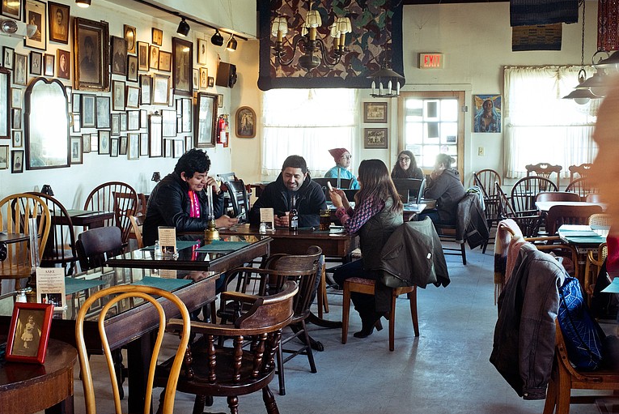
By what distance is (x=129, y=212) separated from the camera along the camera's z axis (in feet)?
26.2

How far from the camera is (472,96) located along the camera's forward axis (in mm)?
11397

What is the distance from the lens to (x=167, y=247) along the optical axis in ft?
15.1

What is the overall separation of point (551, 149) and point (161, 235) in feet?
26.5

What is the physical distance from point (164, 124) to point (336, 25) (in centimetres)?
299

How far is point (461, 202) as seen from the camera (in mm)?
8734

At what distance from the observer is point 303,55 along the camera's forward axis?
9.97 meters

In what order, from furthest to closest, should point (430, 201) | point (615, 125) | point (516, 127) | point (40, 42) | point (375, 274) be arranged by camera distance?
point (516, 127) → point (430, 201) → point (40, 42) → point (375, 274) → point (615, 125)

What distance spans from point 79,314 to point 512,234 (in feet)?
8.36

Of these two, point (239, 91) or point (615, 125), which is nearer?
point (615, 125)

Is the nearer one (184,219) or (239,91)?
(184,219)

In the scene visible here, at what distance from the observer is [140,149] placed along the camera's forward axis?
9.35 metres

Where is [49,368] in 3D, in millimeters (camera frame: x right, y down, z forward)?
(-832, 516, 2409)

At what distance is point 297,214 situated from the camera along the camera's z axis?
6102 millimetres

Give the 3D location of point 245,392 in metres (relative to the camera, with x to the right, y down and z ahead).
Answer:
(-0.27, 0.80, 3.21)

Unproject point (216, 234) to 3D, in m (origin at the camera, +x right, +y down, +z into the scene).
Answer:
(-0.65, 0.19, 5.21)

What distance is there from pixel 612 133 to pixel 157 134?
28.7 feet

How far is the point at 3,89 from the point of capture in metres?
6.94

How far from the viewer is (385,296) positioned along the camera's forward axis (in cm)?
521

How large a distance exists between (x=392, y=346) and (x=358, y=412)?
4.12 feet

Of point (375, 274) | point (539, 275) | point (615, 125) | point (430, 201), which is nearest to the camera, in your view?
point (615, 125)

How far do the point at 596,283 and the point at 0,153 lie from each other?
209 inches

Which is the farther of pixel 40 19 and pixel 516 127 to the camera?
pixel 516 127
